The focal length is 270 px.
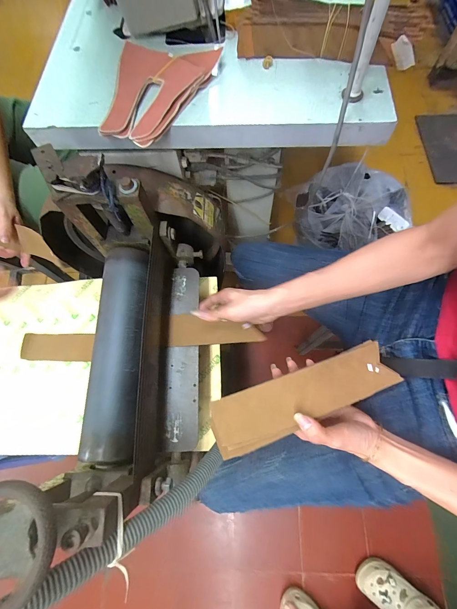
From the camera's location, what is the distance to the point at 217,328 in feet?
1.48

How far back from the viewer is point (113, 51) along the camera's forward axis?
44.9 centimetres

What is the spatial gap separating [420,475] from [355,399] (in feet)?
0.34

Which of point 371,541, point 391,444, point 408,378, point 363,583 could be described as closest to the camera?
point 391,444

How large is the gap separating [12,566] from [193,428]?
0.788ft

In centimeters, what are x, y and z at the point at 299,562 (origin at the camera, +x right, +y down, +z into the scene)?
(21.4, 77.9, 82.7)

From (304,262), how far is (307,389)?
0.932 feet

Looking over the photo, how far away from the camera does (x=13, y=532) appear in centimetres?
20.7

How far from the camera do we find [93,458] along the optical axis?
1.113ft

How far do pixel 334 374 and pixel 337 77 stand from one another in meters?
0.43

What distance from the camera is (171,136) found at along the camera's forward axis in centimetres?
40.3

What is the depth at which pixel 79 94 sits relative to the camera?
1.360 ft

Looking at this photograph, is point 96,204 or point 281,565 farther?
point 281,565

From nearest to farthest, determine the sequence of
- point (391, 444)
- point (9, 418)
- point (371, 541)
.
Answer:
point (391, 444)
point (9, 418)
point (371, 541)

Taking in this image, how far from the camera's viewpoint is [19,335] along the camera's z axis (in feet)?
1.93

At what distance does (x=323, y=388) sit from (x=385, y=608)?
849 mm

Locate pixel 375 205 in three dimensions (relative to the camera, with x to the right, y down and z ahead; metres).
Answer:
(0.496, -0.336, 0.926)

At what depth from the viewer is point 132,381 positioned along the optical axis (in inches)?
14.84

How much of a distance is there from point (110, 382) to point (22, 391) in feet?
1.04

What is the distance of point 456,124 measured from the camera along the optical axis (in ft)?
4.36

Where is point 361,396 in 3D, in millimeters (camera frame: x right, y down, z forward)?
(158, 110, 326)

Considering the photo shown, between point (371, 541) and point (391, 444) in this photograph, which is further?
point (371, 541)

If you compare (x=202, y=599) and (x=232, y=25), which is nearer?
(x=232, y=25)
